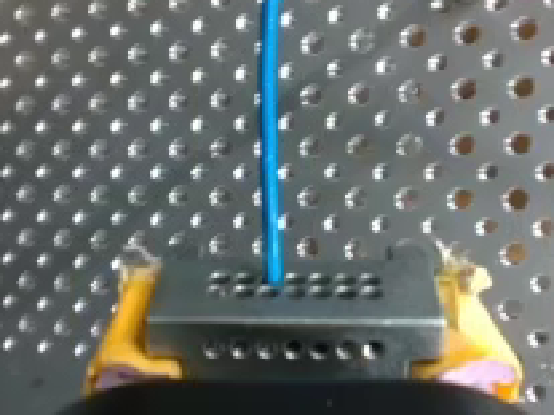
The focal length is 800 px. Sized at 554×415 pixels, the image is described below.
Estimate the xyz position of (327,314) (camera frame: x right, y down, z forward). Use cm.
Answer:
(0.7, 1.6, 11.5)

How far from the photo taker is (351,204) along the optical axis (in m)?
0.316

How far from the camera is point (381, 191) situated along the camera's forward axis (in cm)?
31.0

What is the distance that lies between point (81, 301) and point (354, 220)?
0.135m

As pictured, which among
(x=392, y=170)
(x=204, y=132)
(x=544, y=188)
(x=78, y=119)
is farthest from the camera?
(x=78, y=119)

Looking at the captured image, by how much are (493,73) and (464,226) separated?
57 millimetres

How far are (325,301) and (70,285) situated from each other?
270 millimetres

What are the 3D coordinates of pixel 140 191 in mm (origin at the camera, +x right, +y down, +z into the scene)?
(-60, -7, 354)

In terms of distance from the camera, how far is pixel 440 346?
0.115 meters

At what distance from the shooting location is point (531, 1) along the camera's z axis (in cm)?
28.8

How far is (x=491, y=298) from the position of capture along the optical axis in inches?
11.61

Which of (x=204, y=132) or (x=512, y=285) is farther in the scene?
(x=204, y=132)

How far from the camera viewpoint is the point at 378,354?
11.6 cm

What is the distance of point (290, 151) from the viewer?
1.064 feet

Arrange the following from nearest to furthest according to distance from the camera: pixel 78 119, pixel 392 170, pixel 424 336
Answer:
pixel 424 336 → pixel 392 170 → pixel 78 119

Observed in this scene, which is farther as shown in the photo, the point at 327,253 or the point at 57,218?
the point at 57,218

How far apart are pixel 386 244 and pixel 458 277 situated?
0.180m

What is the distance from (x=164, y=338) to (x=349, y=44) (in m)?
0.219

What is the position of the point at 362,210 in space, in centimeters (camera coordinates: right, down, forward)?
(3.4, 0.1, 31.3)

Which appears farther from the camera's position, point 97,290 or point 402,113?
point 97,290

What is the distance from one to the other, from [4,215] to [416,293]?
0.991 ft

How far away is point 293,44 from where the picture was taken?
0.323 metres

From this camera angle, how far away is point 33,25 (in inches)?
14.61
